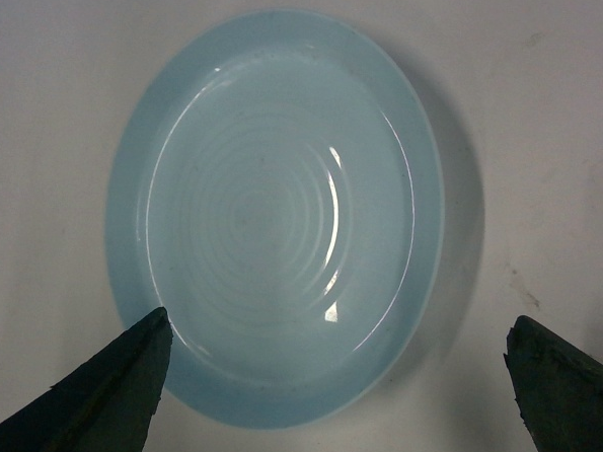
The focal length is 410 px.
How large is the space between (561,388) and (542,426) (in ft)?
0.039

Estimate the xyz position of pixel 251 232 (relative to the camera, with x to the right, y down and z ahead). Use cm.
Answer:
(-2.4, 0.3, 19.4)

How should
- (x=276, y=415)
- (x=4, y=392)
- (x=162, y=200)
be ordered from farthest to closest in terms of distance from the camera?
1. (x=4, y=392)
2. (x=162, y=200)
3. (x=276, y=415)

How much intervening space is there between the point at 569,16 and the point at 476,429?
14.9 centimetres

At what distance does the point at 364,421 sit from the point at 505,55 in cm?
15.2

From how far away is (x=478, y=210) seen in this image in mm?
149

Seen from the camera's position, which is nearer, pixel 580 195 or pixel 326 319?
pixel 580 195

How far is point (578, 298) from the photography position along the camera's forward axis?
0.133 meters

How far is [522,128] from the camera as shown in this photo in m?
0.144

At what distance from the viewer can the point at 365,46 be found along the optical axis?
0.158 m

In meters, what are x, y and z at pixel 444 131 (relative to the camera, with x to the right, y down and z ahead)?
(0.055, -0.036, 0.156)

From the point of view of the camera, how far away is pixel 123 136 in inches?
8.89

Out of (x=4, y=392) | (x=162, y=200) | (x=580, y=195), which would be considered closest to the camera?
(x=580, y=195)

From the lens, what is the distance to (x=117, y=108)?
0.836ft

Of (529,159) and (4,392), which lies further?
(4,392)

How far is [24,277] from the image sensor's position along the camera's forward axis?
0.296 m

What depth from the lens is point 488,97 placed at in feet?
0.491

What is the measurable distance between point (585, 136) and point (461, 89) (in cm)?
4.5

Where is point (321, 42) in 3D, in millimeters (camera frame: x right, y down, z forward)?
(9, -79, 174)

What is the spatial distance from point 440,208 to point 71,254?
9.47 inches

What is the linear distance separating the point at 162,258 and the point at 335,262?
10.3cm

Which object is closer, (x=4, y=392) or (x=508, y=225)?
(x=508, y=225)

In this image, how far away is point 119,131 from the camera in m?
0.252
